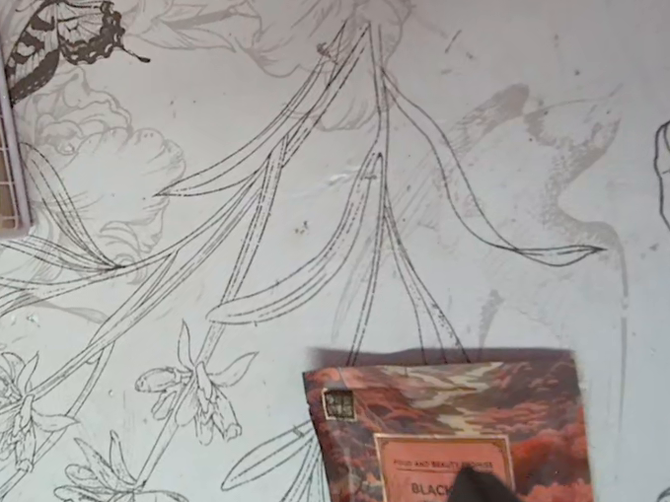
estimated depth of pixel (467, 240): 0.222 m.
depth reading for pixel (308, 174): 0.228 m.
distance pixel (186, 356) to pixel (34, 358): 0.063 m.
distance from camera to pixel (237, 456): 0.238 m.
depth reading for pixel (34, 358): 0.247 m.
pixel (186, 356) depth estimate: 0.238 m.
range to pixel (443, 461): 0.220 m.
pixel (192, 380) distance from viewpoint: 0.238 m.
